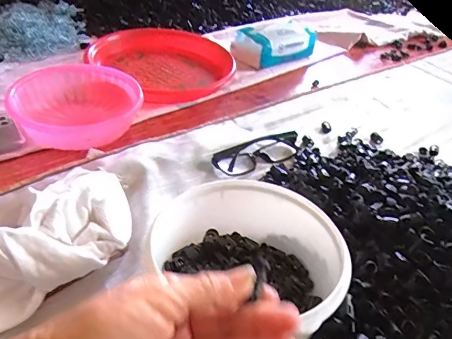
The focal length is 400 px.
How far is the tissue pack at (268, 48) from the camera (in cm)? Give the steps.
Edge pixels: (230, 50), (317, 36)
Actual span: about 17.7 cm
Apparent span = sqrt((317 - 230)^2 + (50 - 36)^2) = 88 px
Distance from the camera = focal length * actual span / apparent span = 400 * 17.7 / 88 = 80.5 cm
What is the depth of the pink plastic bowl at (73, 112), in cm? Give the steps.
Edge pixels: (4, 103), (142, 103)
Actual span: about 20.0 cm
Apparent span = 142 - 4 = 138 px
Distance from the camera = focal length * actual span / apparent span = 400 * 20.0 / 138 = 58.0 cm
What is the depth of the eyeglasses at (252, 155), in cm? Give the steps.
Edge pixels: (212, 164), (297, 135)
Actual span: about 12.2 cm
Apparent span = sqrt((297 - 212)^2 + (164 - 135)^2) = 90 px
Distance from the camera = focal length * actual span / apparent span = 400 * 12.2 / 90 = 54.2 cm
